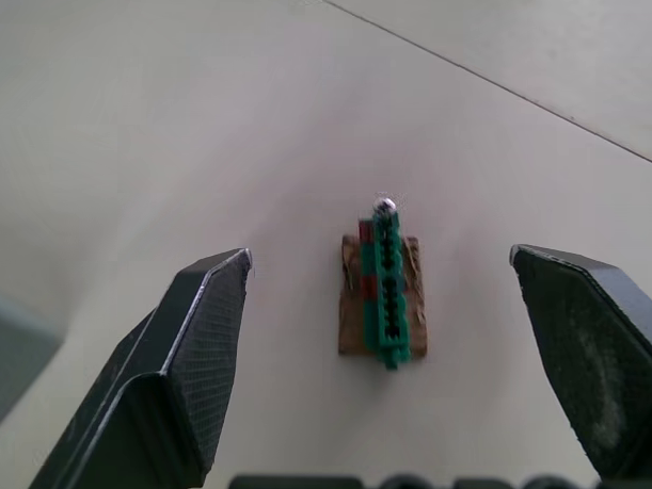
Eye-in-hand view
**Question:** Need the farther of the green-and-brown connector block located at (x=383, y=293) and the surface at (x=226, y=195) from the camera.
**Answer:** The surface at (x=226, y=195)

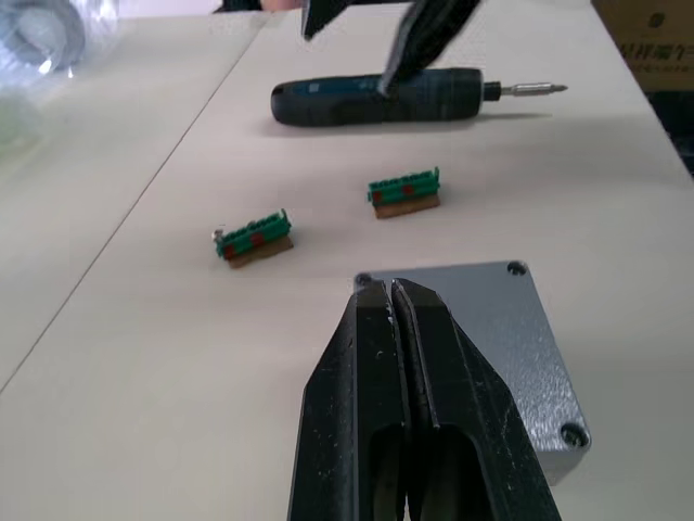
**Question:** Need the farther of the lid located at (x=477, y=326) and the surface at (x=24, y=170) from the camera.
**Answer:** The surface at (x=24, y=170)

